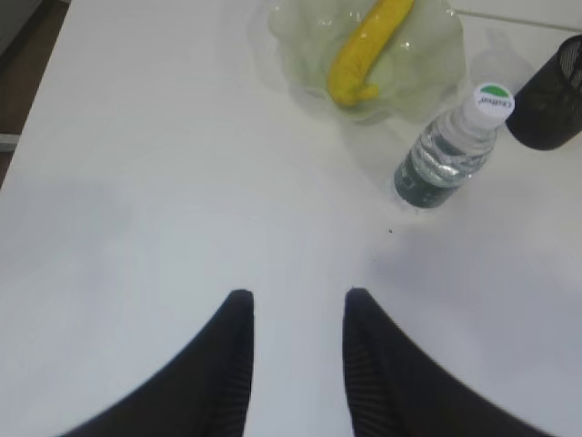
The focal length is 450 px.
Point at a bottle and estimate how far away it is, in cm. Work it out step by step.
Location: (453, 147)
Edges: (432, 121), (479, 168)
Apparent span = √((479 - 432)² + (168 - 121)²) = 66 px
Actual span ≈ 5.7 cm
Depth = focal length × actual span / apparent span = 450 × 5.7 / 66 = 38.9 cm
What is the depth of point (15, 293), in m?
0.423
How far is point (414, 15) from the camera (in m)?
0.536
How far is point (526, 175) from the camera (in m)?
0.509
